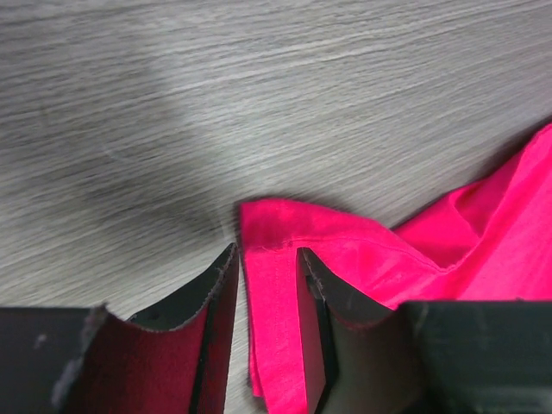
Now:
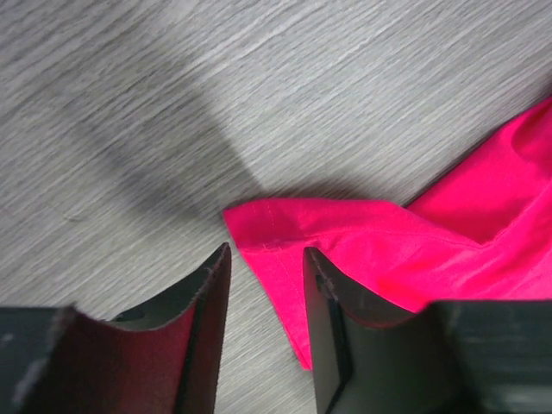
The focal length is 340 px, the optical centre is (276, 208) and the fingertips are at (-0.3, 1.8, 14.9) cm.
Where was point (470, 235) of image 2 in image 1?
[433, 260]
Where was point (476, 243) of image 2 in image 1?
[438, 266]
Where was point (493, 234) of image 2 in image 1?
[447, 265]
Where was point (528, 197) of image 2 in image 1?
[467, 247]
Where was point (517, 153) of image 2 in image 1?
[460, 213]
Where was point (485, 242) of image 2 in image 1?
[443, 268]
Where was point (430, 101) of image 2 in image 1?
[418, 154]
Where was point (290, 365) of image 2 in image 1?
[239, 390]
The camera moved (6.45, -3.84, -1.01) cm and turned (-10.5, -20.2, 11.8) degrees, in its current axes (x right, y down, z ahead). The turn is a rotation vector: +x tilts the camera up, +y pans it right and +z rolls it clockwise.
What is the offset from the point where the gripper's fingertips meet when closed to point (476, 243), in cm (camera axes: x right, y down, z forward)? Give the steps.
Match in image 1: (438, 266)
Lens distortion: small
Without the rotation = (438, 266) rotated by (10.5, 20.2, -11.8) degrees = (626, 152)
Parallax in x = 626 - 476 = 150 px
Pixels from centre = 626 - 276 = 350 px
Depth = (focal length * move right - pixels from centre * move ahead) / parallax = (340 * 6.45 - 350 * (-1.01)) / 150 = (2193 - (-353.5)) / 150 = 2546.5 / 150 = 17.0 cm
Right of the camera = (x - centre x) * depth / focal length = (476 - 276) * 17.0 / 340 = 10.0 cm
Down from the camera = (y - centre y) * depth / focal length = (243 - 208) * 17.0 / 340 = 1.8 cm
Offset = (right, down, depth) - fingertips = (10.0, 1.8, 17.0) - (-0.3, 1.8, 14.9) = (10.3, 0.0, 2.1) cm
Between the fingers? no
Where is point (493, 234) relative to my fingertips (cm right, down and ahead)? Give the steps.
Match in image 1: (447, 265)
Lens distortion: small
Without the rotation = (447, 265) rotated by (10.5, 20.2, -11.8) degrees = (642, 148)
Parallax in x = 642 - 493 = 149 px
Pixels from centre = 642 - 276 = 366 px
Depth = (focal length * move right - pixels from centre * move ahead) / parallax = (340 * 6.45 - 366 * (-1.01)) / 149 = (2193 - (-369.66)) / 149 = 2562.66 / 149 = 17.2 cm
Right of the camera = (x - centre x) * depth / focal length = (493 - 276) * 17.2 / 340 = 11.0 cm
Down from the camera = (y - centre y) * depth / focal length = (234 - 208) * 17.2 / 340 = 1.3 cm
Offset = (right, down, depth) - fingertips = (11.0, 1.3, 17.2) - (-0.3, 1.8, 14.9) = (11.3, -0.5, 2.3) cm
Between the fingers? no
